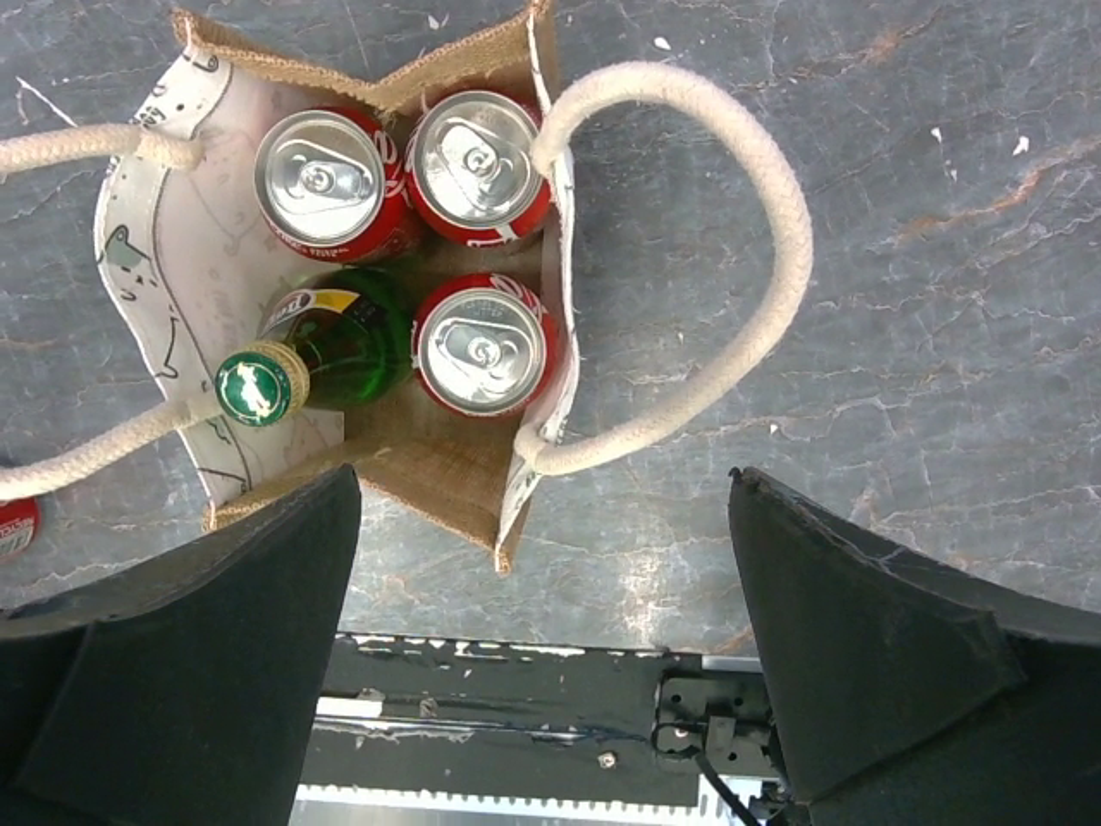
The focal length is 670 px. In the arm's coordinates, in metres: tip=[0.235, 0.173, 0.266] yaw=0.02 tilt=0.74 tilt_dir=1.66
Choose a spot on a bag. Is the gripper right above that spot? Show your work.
Bag: pixel (193, 265)
Going straight down, the gripper lands at: (559, 418)
Offset right in the picture ≈ -0.167 m
Offset up in the picture ≈ 0.060 m
Picture right, in the arm's axes = (cos(yaw), sin(yaw)) = (cos(0.02), sin(0.02)) = (1.000, 0.020)
Picture up, in the arm's axes = (-sin(yaw), cos(yaw)) = (-0.020, 1.000)
Move = offset right * picture right + offset up * picture up = -0.167 * (1.000, 0.020) + 0.060 * (-0.020, 1.000) = (-0.168, 0.057) m
New position = tip + move = (0.235, 0.173) + (-0.168, 0.057) = (0.067, 0.230) m
Distance to move = sqrt((-0.168)^2 + 0.057^2) = 0.177 m
Lined up (within 0.02 m)? 0.177 >= 0.02, so no
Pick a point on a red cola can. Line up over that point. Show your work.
Red cola can: pixel (331, 176)
Going straight down, the gripper lands at: (559, 418)
Offset right in the picture ≈ -0.094 m
Offset up in the picture ≈ 0.095 m
Picture right, in the arm's axes = (cos(yaw), sin(yaw)) = (cos(0.02), sin(0.02)) = (1.000, 0.020)
Picture up, in the arm's axes = (-sin(yaw), cos(yaw)) = (-0.020, 1.000)
Move = offset right * picture right + offset up * picture up = -0.094 * (1.000, 0.020) + 0.095 * (-0.020, 1.000) = (-0.096, 0.093) m
New position = tip + move = (0.235, 0.173) + (-0.096, 0.093) = (0.139, 0.266) m
Distance to move = sqrt((-0.096)^2 + 0.093^2) = 0.134 m
Lined up before moving (within 0.02 m)? 0.134 >= 0.02, so no
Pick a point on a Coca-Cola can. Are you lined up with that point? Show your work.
Coca-Cola can: pixel (21, 515)
Going straight down, the gripper lands at: (559, 418)
Offset right in the picture ≈ -0.335 m
Offset up in the picture ≈ -0.082 m
Picture right, in the arm's axes = (cos(yaw), sin(yaw)) = (cos(0.02), sin(0.02)) = (1.000, 0.020)
Picture up, in the arm's axes = (-sin(yaw), cos(yaw)) = (-0.020, 1.000)
Move = offset right * picture right + offset up * picture up = -0.335 * (1.000, 0.020) + (-0.082) * (-0.020, 1.000) = (-0.333, -0.089) m
New position = tip + move = (0.235, 0.173) + (-0.333, -0.089) = (-0.098, 0.084) m
Distance to move = sqrt((-0.333)^2 + (-0.089)^2) = 0.345 m
Lined up (within 0.02 m)? 0.345 >= 0.02, so no
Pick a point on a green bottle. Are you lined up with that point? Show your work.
Green bottle: pixel (331, 351)
Going straight down, the gripper lands at: (559, 418)
Offset right in the picture ≈ -0.091 m
Offset up in the picture ≈ 0.025 m
Picture right, in the arm's axes = (cos(yaw), sin(yaw)) = (cos(0.02), sin(0.02)) = (1.000, 0.020)
Picture up, in the arm's axes = (-sin(yaw), cos(yaw)) = (-0.020, 1.000)
Move = offset right * picture right + offset up * picture up = -0.091 * (1.000, 0.020) + 0.025 * (-0.020, 1.000) = (-0.091, 0.023) m
New position = tip + move = (0.235, 0.173) + (-0.091, 0.023) = (0.144, 0.196) m
Distance to move = sqrt((-0.091)^2 + 0.023^2) = 0.094 m
Lined up (within 0.02 m)? 0.094 >= 0.02, so no
